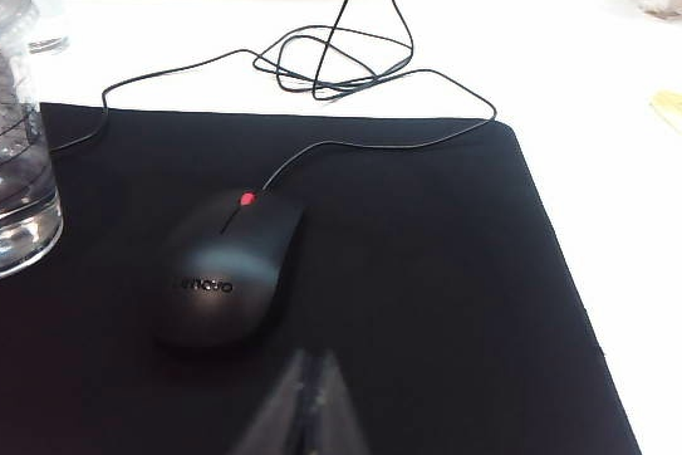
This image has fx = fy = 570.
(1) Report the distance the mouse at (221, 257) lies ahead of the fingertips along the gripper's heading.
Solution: Approx. 0.130 m.
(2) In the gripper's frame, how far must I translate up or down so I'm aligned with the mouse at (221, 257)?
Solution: Down by 0.091 m.
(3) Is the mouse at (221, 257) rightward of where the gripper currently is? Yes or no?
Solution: No.
